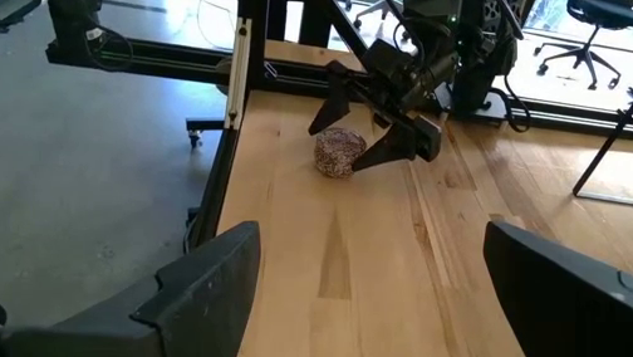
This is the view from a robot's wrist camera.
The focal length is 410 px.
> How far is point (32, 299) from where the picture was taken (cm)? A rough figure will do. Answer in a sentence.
That's 119 centimeters.
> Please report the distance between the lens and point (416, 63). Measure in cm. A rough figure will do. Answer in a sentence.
The depth is 47 centimeters.
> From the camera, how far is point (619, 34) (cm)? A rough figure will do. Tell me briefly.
326 centimeters from the camera.
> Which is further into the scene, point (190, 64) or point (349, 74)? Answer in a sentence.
My answer is point (190, 64).
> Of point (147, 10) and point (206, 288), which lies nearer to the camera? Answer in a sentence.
Point (206, 288) is nearer.
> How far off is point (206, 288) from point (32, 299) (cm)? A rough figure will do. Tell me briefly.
Estimated: 139 centimeters.
